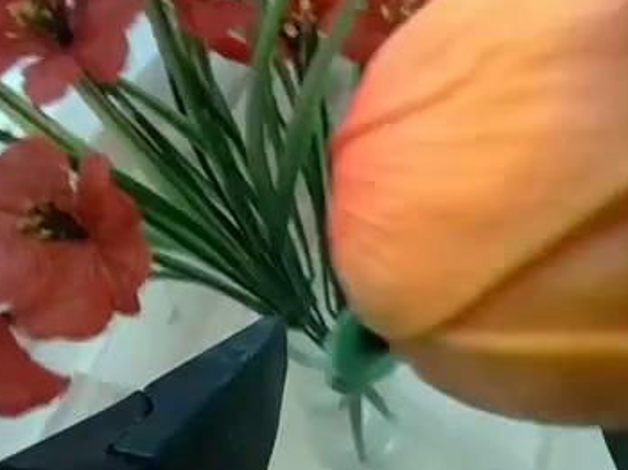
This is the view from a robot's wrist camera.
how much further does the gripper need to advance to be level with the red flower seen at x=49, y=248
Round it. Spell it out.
two centimetres
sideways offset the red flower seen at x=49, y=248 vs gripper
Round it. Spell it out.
eight centimetres left
